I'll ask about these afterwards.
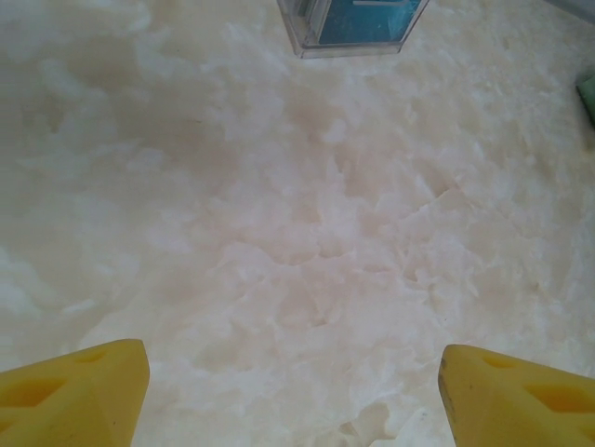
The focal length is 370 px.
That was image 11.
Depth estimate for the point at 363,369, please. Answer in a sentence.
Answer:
Seen from the camera, the point at 363,369 lies at a depth of 0.247 m.
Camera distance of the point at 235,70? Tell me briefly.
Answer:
The depth of the point at 235,70 is 0.243 m.
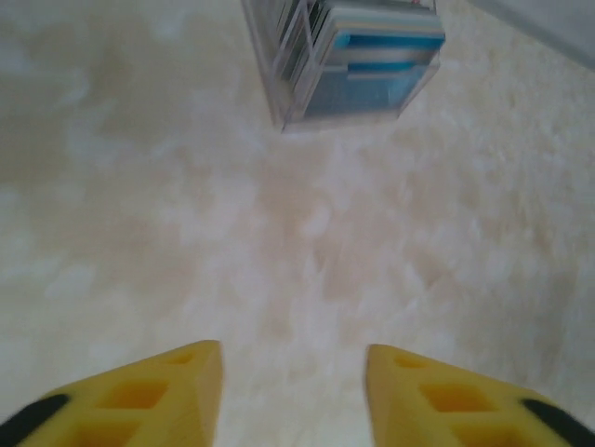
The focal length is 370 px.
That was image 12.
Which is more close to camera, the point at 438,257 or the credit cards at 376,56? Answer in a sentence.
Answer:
Between the point at 438,257 and the credit cards at 376,56, the lens is nearest to the credit cards at 376,56.
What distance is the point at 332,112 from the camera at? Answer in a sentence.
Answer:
The distance from the camera to the point at 332,112 is 0.231 m.
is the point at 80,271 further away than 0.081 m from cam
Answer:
Yes.
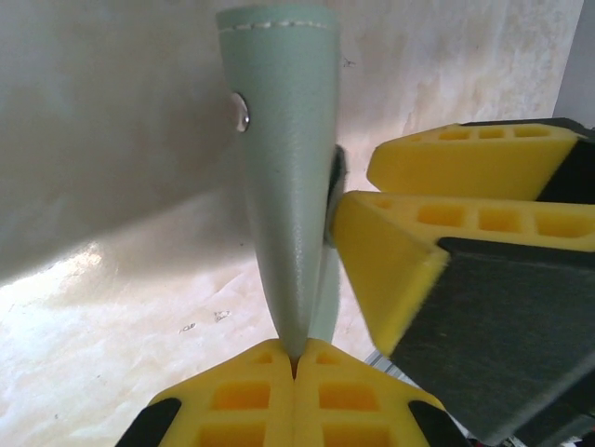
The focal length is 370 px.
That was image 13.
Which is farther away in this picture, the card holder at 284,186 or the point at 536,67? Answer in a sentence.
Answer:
As for the card holder at 284,186 and the point at 536,67, the farther away is the point at 536,67.
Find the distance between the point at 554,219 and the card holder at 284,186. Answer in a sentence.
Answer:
The distance from the point at 554,219 to the card holder at 284,186 is 0.059 m.
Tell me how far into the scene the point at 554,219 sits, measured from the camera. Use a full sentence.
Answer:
The distance from the camera to the point at 554,219 comes out to 0.077 m.
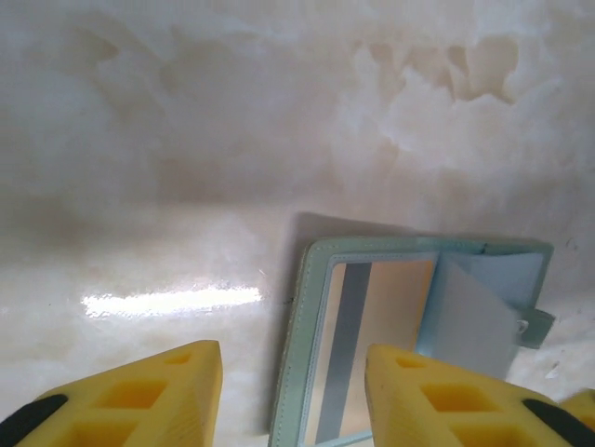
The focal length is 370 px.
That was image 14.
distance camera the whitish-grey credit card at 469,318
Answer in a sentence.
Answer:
The estimated depth of the whitish-grey credit card at 469,318 from the camera is 0.169 m.
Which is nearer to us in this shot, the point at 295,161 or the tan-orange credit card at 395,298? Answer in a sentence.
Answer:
Between the point at 295,161 and the tan-orange credit card at 395,298, the lens is nearest to the point at 295,161.
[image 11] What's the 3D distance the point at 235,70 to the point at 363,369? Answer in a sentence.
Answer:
The estimated distance from the point at 363,369 to the point at 235,70 is 0.218 m.
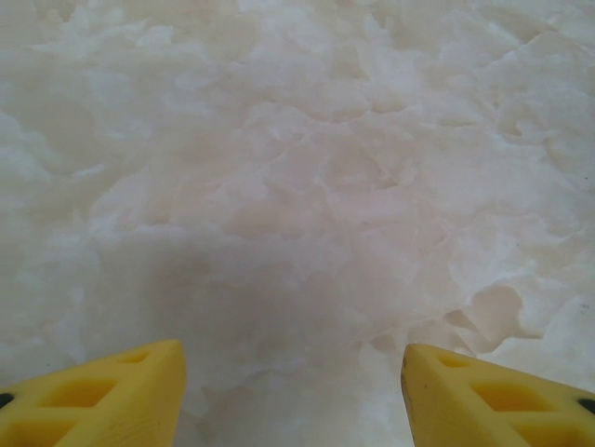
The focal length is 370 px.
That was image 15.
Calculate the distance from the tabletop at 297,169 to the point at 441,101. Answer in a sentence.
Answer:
The distance of the tabletop at 297,169 from the point at 441,101 is about 0.096 m.
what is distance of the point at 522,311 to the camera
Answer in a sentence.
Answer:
Judging by eye, the point at 522,311 is 0.166 m from the camera.
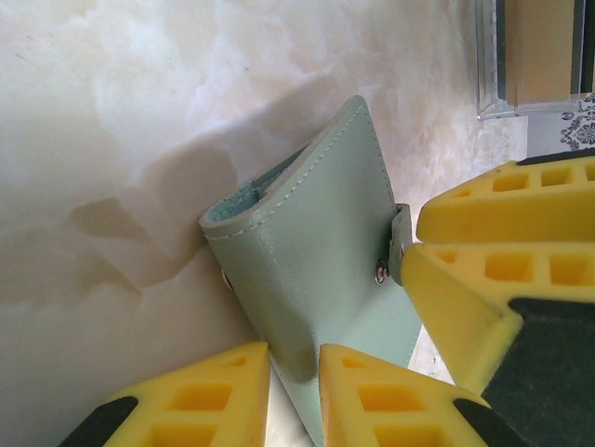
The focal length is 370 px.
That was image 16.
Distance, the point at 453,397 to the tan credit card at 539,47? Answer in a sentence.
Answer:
Taking depth into account, the point at 453,397 and the tan credit card at 539,47 are 0.282 m apart.
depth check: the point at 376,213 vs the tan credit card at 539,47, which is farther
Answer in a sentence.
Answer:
In this photo, of the point at 376,213 and the tan credit card at 539,47, the more distant one is the tan credit card at 539,47.
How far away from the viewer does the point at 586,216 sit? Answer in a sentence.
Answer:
Looking through the camera, the point at 586,216 is about 0.099 m away.
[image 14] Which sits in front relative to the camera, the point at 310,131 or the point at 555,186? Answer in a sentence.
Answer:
Weighing the point at 310,131 against the point at 555,186 for camera distance, the nearer is the point at 310,131.
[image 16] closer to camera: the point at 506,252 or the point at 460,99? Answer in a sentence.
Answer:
Of the point at 506,252 and the point at 460,99, the one in front from the camera's view is the point at 506,252.
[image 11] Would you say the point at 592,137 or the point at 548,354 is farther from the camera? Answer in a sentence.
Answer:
Of the point at 592,137 and the point at 548,354, the one farther from the camera is the point at 592,137.
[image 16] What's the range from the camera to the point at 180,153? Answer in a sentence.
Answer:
From the lens, the point at 180,153 is about 0.081 m away.
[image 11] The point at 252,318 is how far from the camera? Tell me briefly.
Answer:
The scene depth at the point at 252,318 is 0.220 m.
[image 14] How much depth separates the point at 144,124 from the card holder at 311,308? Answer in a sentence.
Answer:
Along the depth axis, the card holder at 311,308 lies beyond the point at 144,124 by 0.037 m.
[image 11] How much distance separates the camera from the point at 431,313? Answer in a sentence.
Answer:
The distance between the lens and the point at 431,313 is 0.281 m.
